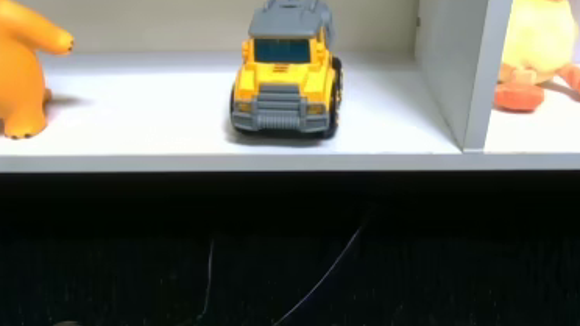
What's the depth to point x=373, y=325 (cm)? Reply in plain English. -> Point x=373, y=325 is at a depth of 29.7 centimeters.
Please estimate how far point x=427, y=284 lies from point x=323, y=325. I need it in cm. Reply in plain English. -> Straight-line distance, point x=427, y=284 to point x=323, y=325: 7.9 centimeters.
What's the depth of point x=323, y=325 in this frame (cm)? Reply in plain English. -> The range from the camera to point x=323, y=325 is 29.8 centimeters.
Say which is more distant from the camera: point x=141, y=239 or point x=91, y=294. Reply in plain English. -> Checking point x=141, y=239 against point x=91, y=294, the farther from the camera turns out to be point x=141, y=239.
